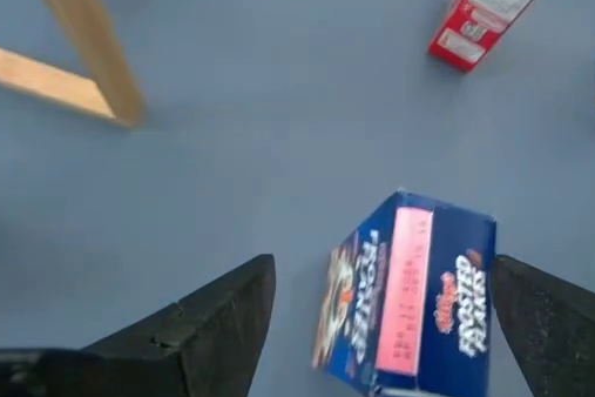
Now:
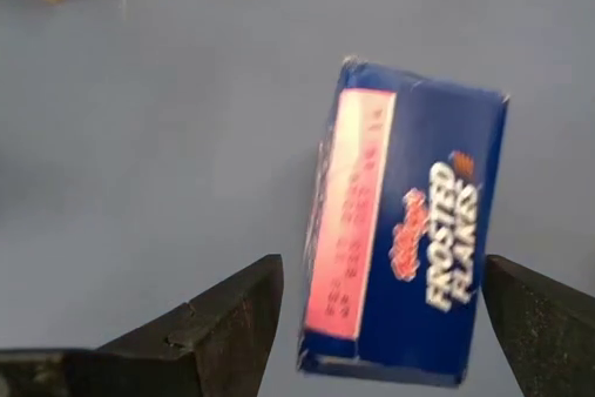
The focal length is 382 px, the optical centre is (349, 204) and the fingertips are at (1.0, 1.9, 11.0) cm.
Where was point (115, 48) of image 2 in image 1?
[173, 164]
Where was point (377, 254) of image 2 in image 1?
[426, 314]
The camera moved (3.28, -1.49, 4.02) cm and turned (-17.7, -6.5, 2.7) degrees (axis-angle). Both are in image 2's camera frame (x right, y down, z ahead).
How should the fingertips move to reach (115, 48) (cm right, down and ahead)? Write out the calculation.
Match in image 1: (173, 164)
Lens distortion: small
Corrected for the turn = (173, 164) rotated by (17.7, 6.5, -2.7) degrees = (207, 49)
Shift in x = 207 - 115 = 92 px
Pixels from centre = 207 - 349 = -142 px
Depth = (focal length × move right - pixels from centre × move ahead) / shift = (382 × 3.28 - (-142) × 4.02) / 92 = (1252.96 - (-570.84)) / 92 = 1823.8 / 92 = 19.8 cm
Right of the camera ≈ -12.3 cm
Down from the camera ≈ -8.2 cm
Offset = (right, down, depth) - fingertips = (-12.3, -8.2, 19.8) - (1.0, 1.9, 11.0) = (-13.3, -10.1, 8.8) cm
If I closed now, would that point be between the fingertips? no
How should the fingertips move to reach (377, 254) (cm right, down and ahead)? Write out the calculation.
Match in image 1: (426, 314)
Lens distortion: small
Corrected for the turn = (426, 314) rotated by (17.7, 6.5, -2.7) degrees = (471, 190)
Shift in x = 471 - 377 = 94 px
Pixels from centre = 471 - 349 = 122 px
Depth = (focal length × move right - pixels from centre × move ahead) / shift = (382 × 3.28 - 122 × 4.02) / 94 = (1252.96 - 490.44) / 94 = 762.52 / 94 = 8.1 cm
Right of the camera = (x - centre x) × depth / focal length = (377 - 349) × 8.1 / 382 = 0.6 cm
Down from the camera = (y - centre y) × depth / focal length = (254 - 204) × 8.1 / 382 = 1.1 cm
Offset = (right, down, depth) - fingertips = (0.6, 1.1, 8.1) - (1.0, 1.9, 11.0) = (-0.4, -0.8, -2.9) cm
If I closed now, would that point be between the fingertips? maybe
